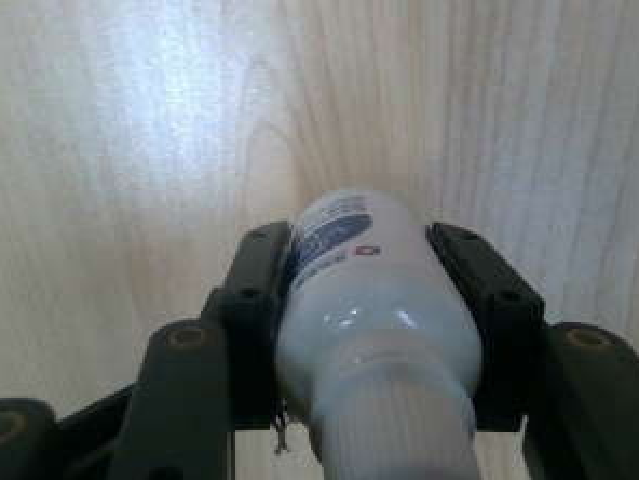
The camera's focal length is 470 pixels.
Question: Find the depth of the white bottle @ <374, 308>. Give it in centimeters. No need to be exact. Tell me briefly.
Answer: Along the camera's viewing axis, the white bottle @ <374, 308> is 7 cm out.

Question: Find the depth of pixel <11, 94>. Give it in centimeters. No need to be exact. Tell me briefly.
Answer: Along the camera's viewing axis, pixel <11, 94> is 12 cm out.

Question: Find the depth of pixel <83, 91>. Give it in centimeters. No need to be exact. Tell me briefly.
Answer: Along the camera's viewing axis, pixel <83, 91> is 12 cm out.

Question: Find the depth of pixel <24, 223>. Give it in centimeters. No need to be exact. Tell me briefly.
Answer: Along the camera's viewing axis, pixel <24, 223> is 13 cm out.

Question: Find the depth of pixel <393, 98>. Give it in centimeters. No need to be exact. Tell me briefly.
Answer: Along the camera's viewing axis, pixel <393, 98> is 12 cm out.

Question: Find the depth of pixel <437, 351>. Give it in centimeters. No need to be exact. Tell me briefly.
Answer: Along the camera's viewing axis, pixel <437, 351> is 7 cm out.

